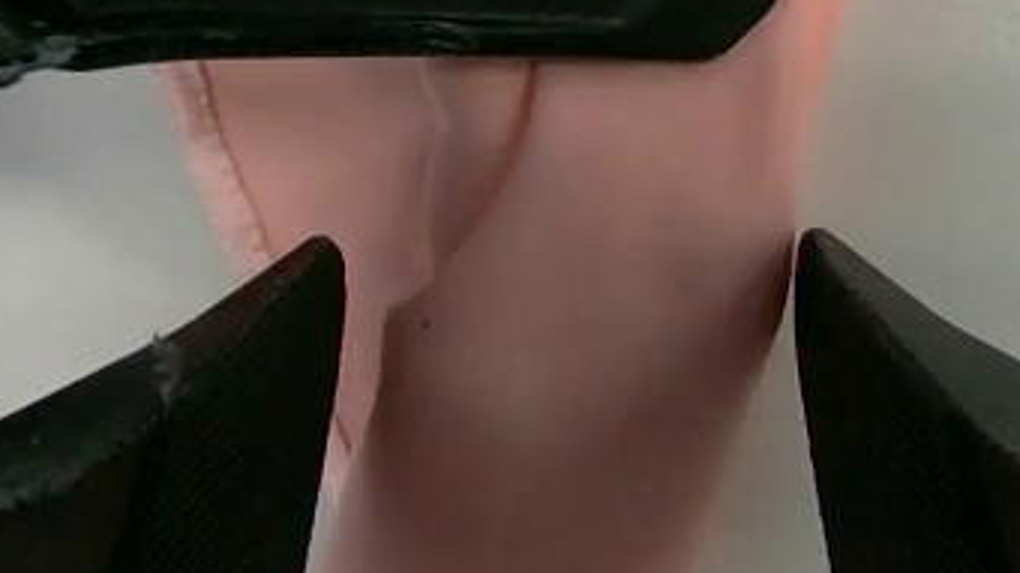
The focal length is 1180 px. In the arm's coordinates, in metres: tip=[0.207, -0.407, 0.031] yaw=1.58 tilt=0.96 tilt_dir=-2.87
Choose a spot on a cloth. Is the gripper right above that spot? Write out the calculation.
Cloth: at (565, 235)
Spot straight below the gripper: (558, 260)
Gap right in the picture ≈ 0.003 m
Gap up in the picture ≈ 0.003 m
Picture right, in the arm's axes = (cos(yaw), sin(yaw)) = (cos(1.58), sin(1.58)) = (-0.009, 1.000)
Picture up, in the arm's axes = (-sin(yaw), cos(yaw)) = (-1.000, -0.009)
Move = gap right × picture right + gap up × picture up = 0.003 × (-0.009, 1.000) + 0.003 × (-1.000, -0.009) = (-0.003, 0.003) m
New position = tip + move = (0.207, -0.407) + (-0.003, 0.003) = (0.204, -0.404) m
Length of the move = √((-0.003)² + 0.003²) = 0.004 m
Lined up (within 0.02 m)? 0.004 < 0.02, so yes
